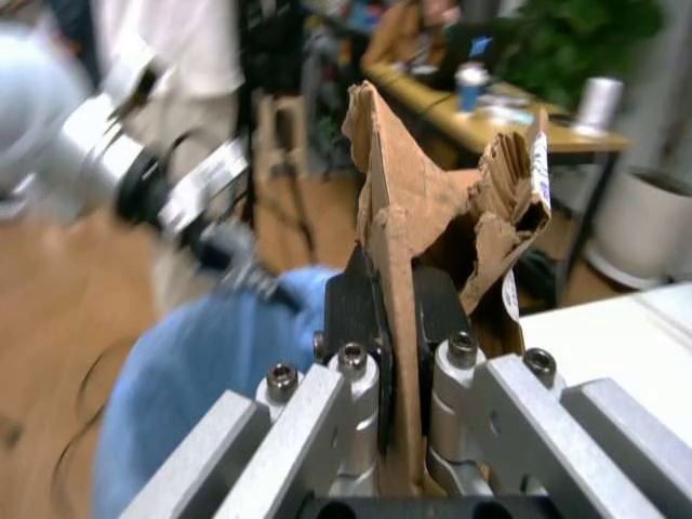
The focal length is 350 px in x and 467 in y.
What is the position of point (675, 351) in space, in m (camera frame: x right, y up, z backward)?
(0.457, -0.096, -0.478)

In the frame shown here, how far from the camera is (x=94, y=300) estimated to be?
5.065 feet

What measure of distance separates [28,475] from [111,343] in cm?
43.0

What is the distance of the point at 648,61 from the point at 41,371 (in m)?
3.402

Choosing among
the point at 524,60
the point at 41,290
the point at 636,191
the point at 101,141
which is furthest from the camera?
the point at 524,60

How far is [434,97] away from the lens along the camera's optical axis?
4.960 ft

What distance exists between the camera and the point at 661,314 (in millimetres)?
536

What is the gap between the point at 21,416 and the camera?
1146 mm

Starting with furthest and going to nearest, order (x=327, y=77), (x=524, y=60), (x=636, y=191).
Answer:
(x=327, y=77) > (x=524, y=60) > (x=636, y=191)

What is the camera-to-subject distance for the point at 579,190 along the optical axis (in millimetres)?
2527

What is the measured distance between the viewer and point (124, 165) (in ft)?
0.975

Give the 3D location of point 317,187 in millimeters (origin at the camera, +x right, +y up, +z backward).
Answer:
(-190, 386, -2506)

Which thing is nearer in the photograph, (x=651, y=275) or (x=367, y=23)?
(x=651, y=275)

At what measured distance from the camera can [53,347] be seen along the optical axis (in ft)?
4.414

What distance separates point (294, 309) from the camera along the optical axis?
35.8cm

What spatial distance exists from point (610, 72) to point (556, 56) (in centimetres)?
36.3

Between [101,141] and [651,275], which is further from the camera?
[651,275]

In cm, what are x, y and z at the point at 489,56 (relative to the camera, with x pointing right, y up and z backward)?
(65.5, 68.4, -156.8)

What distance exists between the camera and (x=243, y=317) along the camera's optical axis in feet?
1.085

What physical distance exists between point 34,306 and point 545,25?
293.9cm

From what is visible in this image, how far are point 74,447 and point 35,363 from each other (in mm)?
384

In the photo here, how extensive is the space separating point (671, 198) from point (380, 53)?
162.3 centimetres

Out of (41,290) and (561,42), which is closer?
(41,290)
